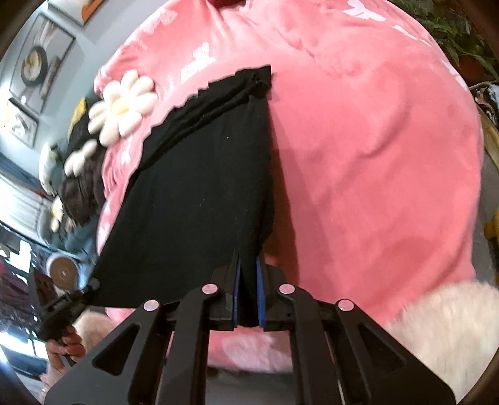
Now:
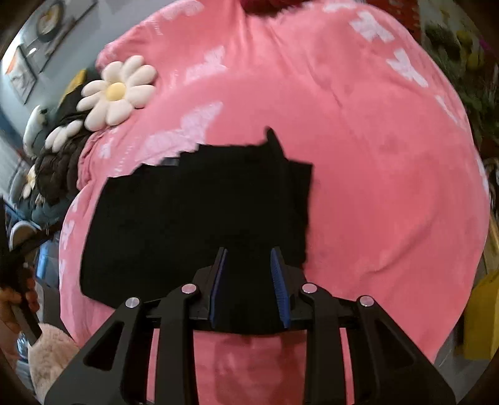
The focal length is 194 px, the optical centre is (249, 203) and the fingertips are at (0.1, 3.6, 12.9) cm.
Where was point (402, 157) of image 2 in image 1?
[367, 72]
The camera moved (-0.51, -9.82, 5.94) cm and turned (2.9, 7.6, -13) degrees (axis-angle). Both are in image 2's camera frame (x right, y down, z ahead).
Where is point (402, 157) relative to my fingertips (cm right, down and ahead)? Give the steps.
Match in image 1: (367, 72)
Lens distortion: too large to triangulate
Estimated depth ≈ 20.5 cm
Right of the camera ≈ 21.7 cm
Down from the camera ≈ -6.6 cm
From the fingertips = (right, down, depth) − fingertips = (21.7, -6.6, 20.5) − (0.1, 3.6, 12.9) = (21.6, -10.2, 7.6) cm
Would the fingertips close on that exact spot? no
